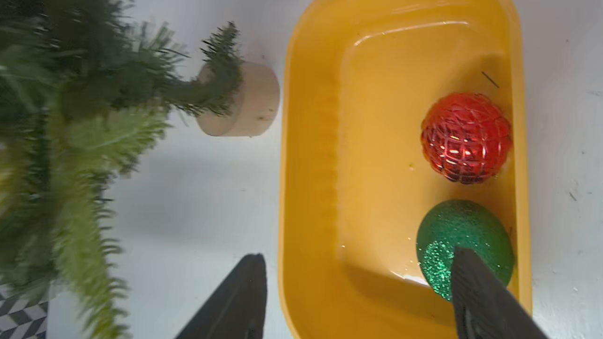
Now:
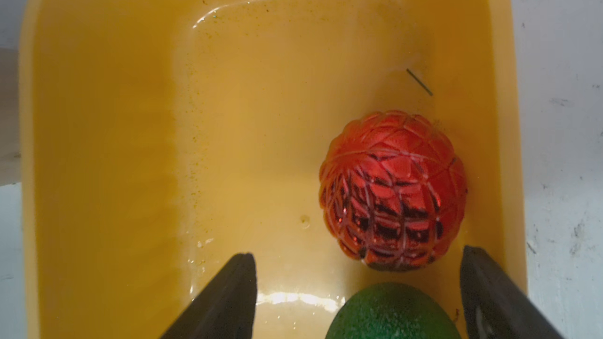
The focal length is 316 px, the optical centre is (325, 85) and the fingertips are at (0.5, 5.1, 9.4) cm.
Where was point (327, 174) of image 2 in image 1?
[425, 123]
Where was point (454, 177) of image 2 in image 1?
[497, 124]
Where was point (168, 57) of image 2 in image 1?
[337, 66]
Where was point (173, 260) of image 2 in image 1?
[333, 183]
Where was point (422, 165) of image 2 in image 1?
[477, 115]
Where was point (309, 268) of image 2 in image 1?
[413, 195]
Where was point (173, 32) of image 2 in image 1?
[341, 52]
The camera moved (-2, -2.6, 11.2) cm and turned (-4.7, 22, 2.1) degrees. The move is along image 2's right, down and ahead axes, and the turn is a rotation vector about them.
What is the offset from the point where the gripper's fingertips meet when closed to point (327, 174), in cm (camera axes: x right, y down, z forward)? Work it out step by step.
Same point in image 1: (425, 123)
Lens distortion: small
With the camera's turn undone = (425, 123) rotated by (4.7, -22, -2.1) degrees = (301, 94)
Disparity in y = 94 - 174 = -80 px
Pixels from centre = 94 - 85 = 9 px
Depth = (focal length * move down - pixels from centre * move ahead) / disparity = (316 * (-2.6) - 9 * 11.2) / (-80) = (-821.6 - 100.8) / (-80) = -922.4 / (-80) = 11.5 cm
Right of the camera: about 0.1 cm
Down from the camera: about 3.0 cm
From the fingertips = (right, down, depth) - fingertips = (0.1, 3.0, 11.5) - (0.5, 5.1, 9.4) = (-0.4, -2.1, 2.1) cm
Between the fingers? no
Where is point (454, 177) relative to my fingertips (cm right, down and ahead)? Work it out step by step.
Same point in image 1: (497, 124)
Lens distortion: small
With the camera's turn undone = (497, 124) rotated by (4.7, -22, -2.1) degrees = (361, 91)
Disparity in x = 361 - 454 = -93 px
Pixels from centre = 361 - 325 = 36 px
Depth = (focal length * move right - pixels from centre * move ahead) / disparity = (316 * (-2) - 36 * 11.2) / (-93) = (-632 - 403.2) / (-93) = -1035.2 / (-93) = 11.1 cm
Right of the camera: about 4.5 cm
Down from the camera: about 3.0 cm
From the fingertips = (right, down, depth) - fingertips = (4.5, 3.0, 11.1) - (0.5, 5.1, 9.4) = (4.0, -2.1, 1.7) cm
Between the fingers? no
